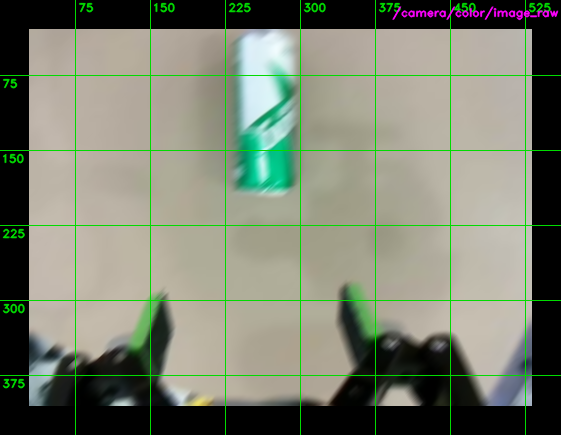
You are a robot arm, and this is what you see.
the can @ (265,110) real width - 4.9 centimetres.
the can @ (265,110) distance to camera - 24.1 centimetres.
